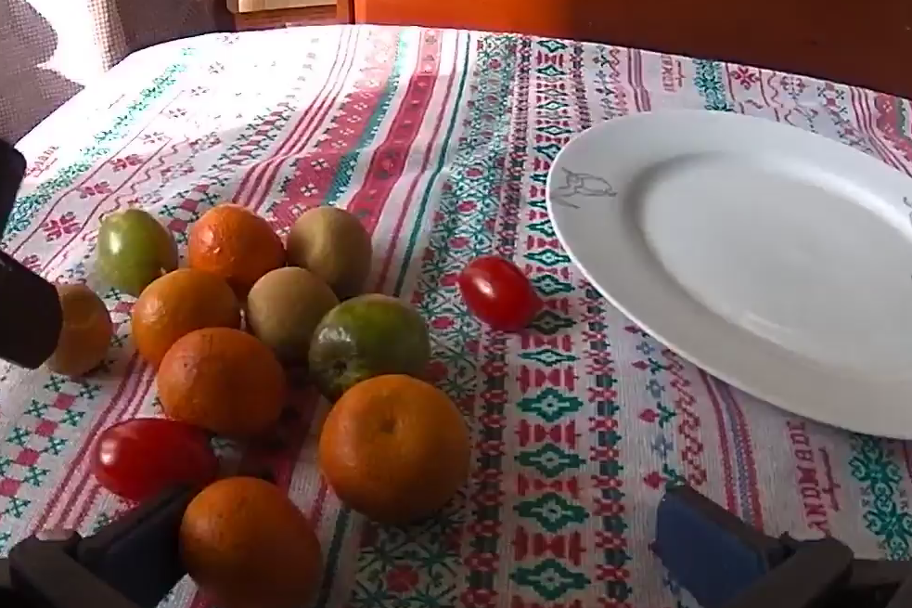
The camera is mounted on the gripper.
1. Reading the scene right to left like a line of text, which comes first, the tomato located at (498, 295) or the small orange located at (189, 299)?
The tomato
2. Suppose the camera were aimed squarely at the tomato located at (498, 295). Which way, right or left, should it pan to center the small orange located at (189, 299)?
Left
